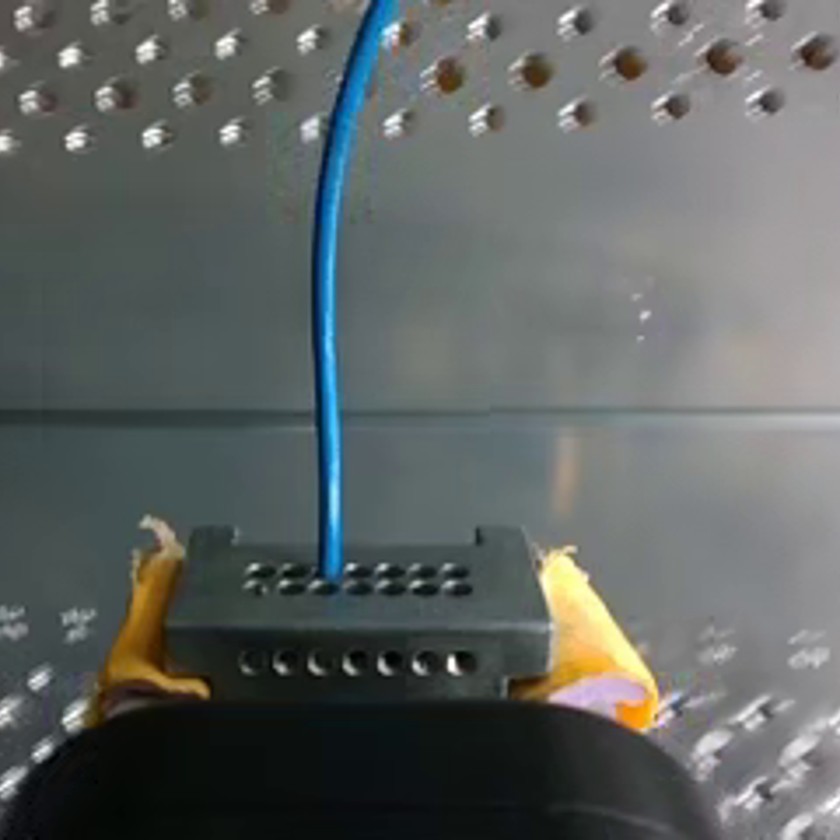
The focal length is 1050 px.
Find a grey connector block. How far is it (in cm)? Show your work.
Pixel: (425, 628)
Edges: (169, 614), (547, 614)
Size in pixels = 547 - 169 = 378 px
Physical size ≈ 4.1 cm
Depth = focal length · physical size / size in pixels = 1050 · 4.1 / 378 = 11.4 cm
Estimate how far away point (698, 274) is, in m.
0.239
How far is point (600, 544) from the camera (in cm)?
25.0
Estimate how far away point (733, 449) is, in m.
0.242
